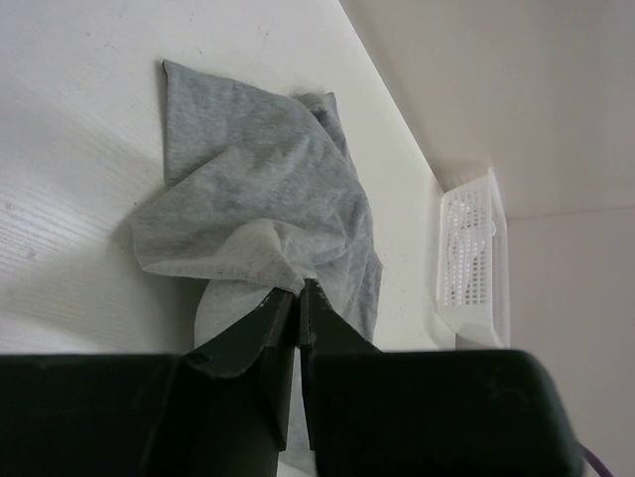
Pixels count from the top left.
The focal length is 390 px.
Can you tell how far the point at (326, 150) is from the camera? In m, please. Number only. 0.371
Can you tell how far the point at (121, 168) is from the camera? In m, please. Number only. 0.237
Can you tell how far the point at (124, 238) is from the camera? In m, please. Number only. 0.236
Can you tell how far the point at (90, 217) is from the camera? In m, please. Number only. 0.220
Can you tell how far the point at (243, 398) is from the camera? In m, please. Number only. 0.054
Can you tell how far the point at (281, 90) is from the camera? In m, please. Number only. 0.382
